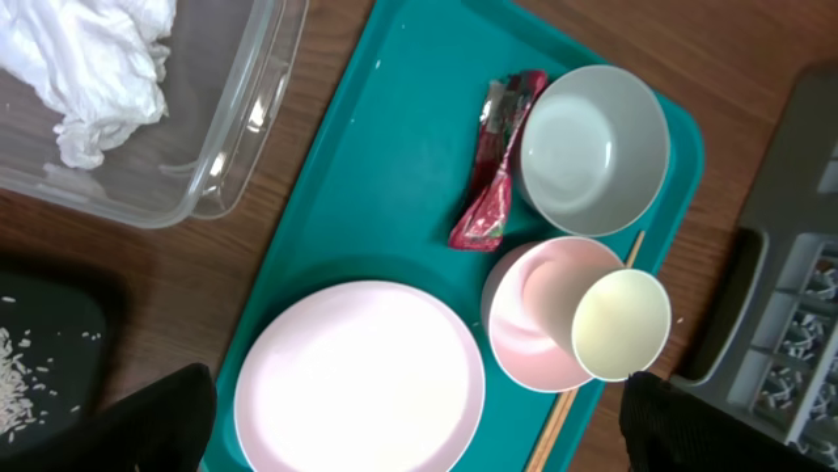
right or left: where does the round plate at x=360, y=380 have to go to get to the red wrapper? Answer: Right
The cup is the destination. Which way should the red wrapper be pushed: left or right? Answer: Right
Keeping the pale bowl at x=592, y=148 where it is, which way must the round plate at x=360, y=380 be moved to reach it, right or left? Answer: Right
